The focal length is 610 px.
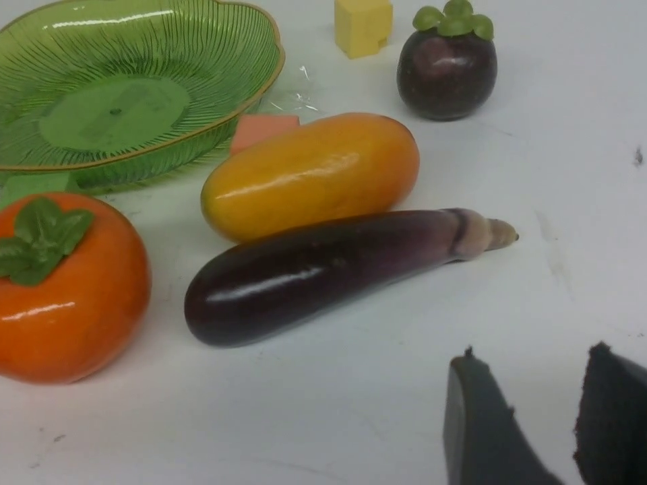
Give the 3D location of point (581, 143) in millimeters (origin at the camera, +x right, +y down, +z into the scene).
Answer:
(155, -60, 380)

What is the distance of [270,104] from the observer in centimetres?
43.5

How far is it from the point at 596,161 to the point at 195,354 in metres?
0.255

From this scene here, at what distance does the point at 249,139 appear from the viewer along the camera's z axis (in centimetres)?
33.0

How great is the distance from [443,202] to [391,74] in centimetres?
15.5

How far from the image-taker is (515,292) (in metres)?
0.292

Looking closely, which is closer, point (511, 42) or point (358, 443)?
point (358, 443)

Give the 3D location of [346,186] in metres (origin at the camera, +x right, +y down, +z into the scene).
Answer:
(0.011, -0.027, 0.289)

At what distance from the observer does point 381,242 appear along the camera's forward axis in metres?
0.275

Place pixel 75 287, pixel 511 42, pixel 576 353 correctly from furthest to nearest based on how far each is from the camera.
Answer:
pixel 511 42 > pixel 576 353 > pixel 75 287

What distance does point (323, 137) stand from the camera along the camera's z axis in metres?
0.294

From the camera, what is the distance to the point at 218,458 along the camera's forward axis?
0.235 metres

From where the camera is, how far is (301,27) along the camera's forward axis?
1.739ft

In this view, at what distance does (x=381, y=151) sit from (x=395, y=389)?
11.2 cm

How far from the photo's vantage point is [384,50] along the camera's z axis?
1.604 ft

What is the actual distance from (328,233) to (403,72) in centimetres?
16.5

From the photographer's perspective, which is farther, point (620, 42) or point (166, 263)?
point (620, 42)

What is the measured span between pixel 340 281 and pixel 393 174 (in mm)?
68

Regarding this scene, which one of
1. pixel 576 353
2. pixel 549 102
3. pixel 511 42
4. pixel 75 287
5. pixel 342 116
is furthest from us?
pixel 511 42

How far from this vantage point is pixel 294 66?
0.478 meters

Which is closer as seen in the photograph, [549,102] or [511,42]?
[549,102]

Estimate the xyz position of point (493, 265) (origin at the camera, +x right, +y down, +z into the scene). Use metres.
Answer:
(0.084, 0.012, 0.306)

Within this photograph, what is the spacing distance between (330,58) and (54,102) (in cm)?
21.1
